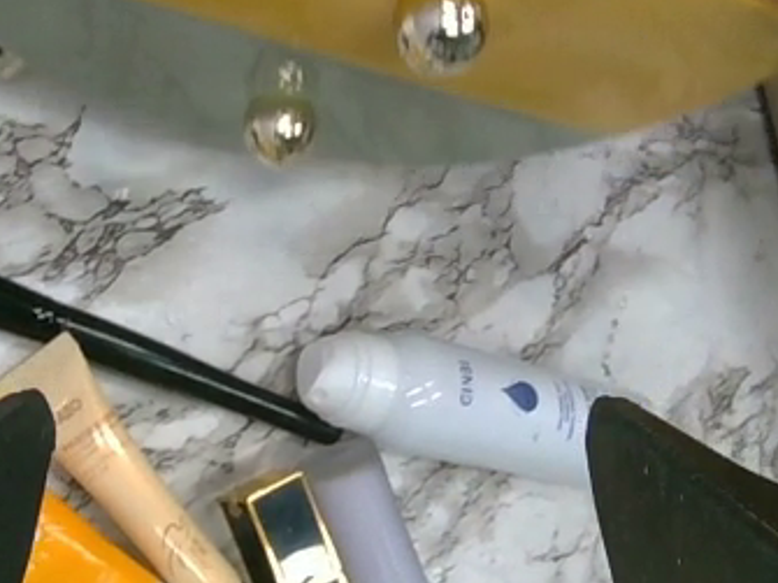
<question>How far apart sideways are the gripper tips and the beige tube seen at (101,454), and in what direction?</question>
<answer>71 mm to the left</answer>
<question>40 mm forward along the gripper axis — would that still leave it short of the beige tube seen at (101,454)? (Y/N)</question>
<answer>Y</answer>
